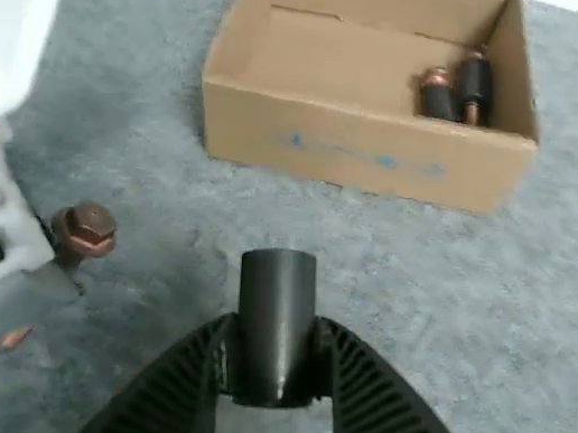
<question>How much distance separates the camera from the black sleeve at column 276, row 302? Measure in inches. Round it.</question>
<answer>Approximately 4 in</answer>
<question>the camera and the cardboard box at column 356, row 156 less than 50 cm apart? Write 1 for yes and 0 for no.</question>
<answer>1</answer>
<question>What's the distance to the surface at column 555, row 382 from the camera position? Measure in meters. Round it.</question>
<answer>Approximately 0.21 m</answer>
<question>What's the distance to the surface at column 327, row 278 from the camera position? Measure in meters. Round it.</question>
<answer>Approximately 0.23 m</answer>
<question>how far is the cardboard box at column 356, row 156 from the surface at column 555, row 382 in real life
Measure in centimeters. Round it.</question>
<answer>Approximately 13 cm</answer>
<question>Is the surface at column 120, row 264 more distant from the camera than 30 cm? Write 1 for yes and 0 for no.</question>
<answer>0</answer>
